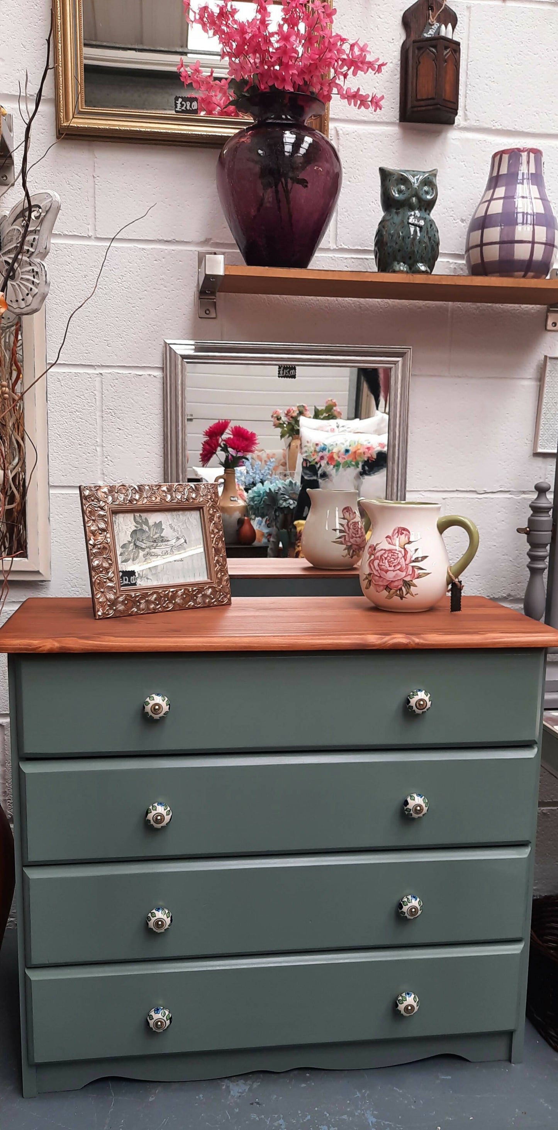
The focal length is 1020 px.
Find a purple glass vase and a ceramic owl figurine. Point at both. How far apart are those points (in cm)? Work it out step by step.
Purple glass vase: at (278, 181), depth: about 168.6 cm
Ceramic owl figurine: at (407, 222), depth: about 180.6 cm
Difference in the image plane: about 22.9 cm
Depth difference = 180.6 - 168.6 = 12.0 cm
Straight-line distance = sqrt(difference in the image plane^2 + depth difference^2) = sqrt(22.9^2 + 12.0^2) = 25.9 cm
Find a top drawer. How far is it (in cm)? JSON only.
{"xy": [254, 709], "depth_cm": 155.2}
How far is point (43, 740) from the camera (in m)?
1.523
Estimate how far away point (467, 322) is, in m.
1.999
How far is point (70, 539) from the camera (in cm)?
192.8
